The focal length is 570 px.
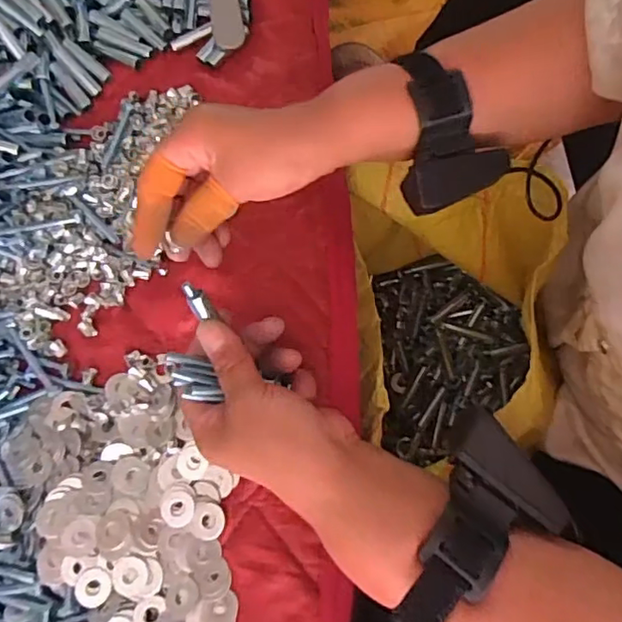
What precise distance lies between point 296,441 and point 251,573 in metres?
0.114

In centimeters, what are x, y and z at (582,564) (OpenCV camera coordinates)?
(14.1, 12.7, 30.2)

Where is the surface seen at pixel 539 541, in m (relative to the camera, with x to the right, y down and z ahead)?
(0.120, 0.116, 0.306)

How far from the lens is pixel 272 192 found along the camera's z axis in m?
0.338

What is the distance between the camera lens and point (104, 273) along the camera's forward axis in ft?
1.427

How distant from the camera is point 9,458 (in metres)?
0.413

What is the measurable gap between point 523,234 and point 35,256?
0.413m

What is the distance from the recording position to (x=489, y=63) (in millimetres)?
326

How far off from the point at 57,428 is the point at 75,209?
0.157m

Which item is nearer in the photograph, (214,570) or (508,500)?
(508,500)

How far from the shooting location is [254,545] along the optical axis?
1.248 feet

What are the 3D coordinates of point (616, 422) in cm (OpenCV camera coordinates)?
(20.1, 6.9, 36.8)

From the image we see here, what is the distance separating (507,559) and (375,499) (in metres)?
0.069

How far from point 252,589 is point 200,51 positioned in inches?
15.84

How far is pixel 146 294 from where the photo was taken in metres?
0.432

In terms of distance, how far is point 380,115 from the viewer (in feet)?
1.091

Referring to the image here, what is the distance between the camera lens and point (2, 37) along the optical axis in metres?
0.451

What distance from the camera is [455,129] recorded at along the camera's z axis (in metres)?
0.343

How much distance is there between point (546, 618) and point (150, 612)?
23.7 cm
